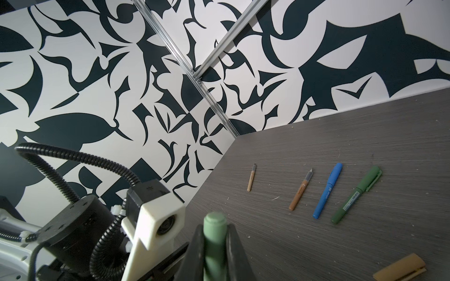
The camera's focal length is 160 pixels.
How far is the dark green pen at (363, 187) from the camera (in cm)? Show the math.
Real size: about 13.4 cm
Edge pixels: (334, 223), (379, 168)
Size in the image = sqrt((379 - 334)^2 + (223 - 168)^2) = 71 px
Distance = focal length * real size / size in the image = 160 * 13.4 / 71 = 30.2 cm
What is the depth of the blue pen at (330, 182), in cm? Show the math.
Real size: about 13.7 cm
Edge pixels: (314, 217), (340, 163)
Size in the image = sqrt((340 - 314)^2 + (217 - 163)^2) = 60 px
Distance = focal length * real size / size in the image = 160 * 13.7 / 60 = 36.5 cm
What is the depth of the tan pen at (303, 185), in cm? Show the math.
Real size: about 11.7 cm
Edge pixels: (290, 210), (312, 169)
Size in the image = sqrt((312 - 290)^2 + (210 - 169)^2) = 47 px
Distance = focal length * real size / size in the image = 160 * 11.7 / 47 = 39.8 cm
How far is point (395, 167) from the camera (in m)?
0.297
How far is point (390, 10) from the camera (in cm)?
34.9
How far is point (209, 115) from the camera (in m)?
0.927
